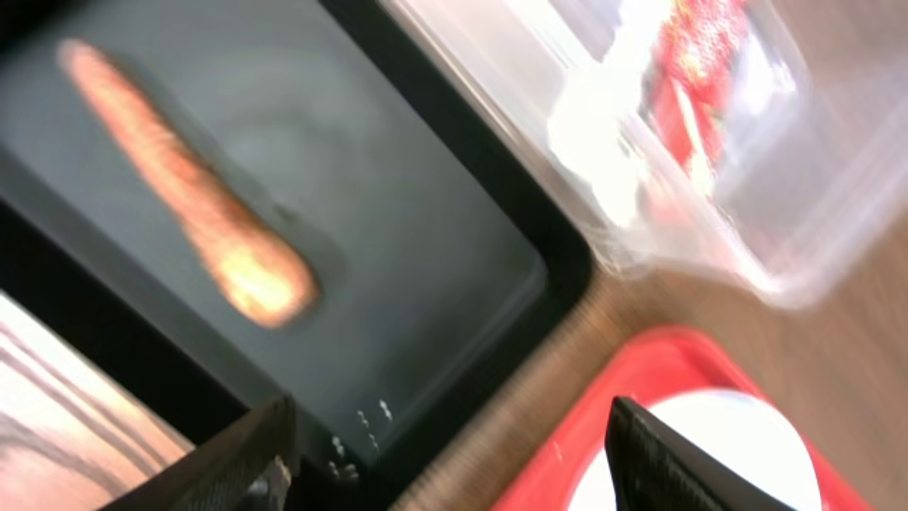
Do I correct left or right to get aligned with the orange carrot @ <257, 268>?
Easy: left.
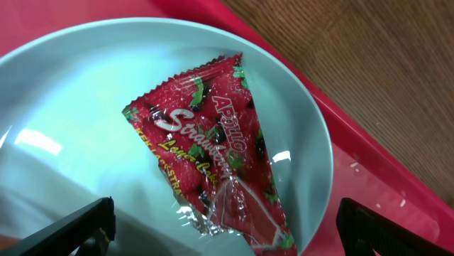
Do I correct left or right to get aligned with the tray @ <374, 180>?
Easy: right.
